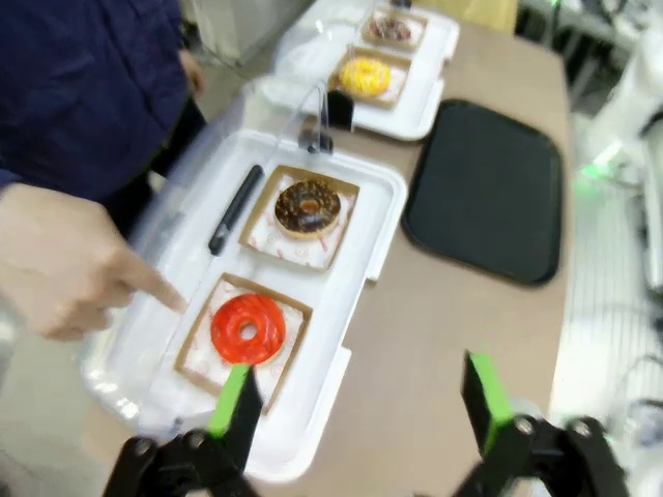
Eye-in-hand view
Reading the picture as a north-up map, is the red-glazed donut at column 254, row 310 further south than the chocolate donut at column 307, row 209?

yes

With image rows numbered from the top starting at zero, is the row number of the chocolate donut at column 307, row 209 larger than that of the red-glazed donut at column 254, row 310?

no

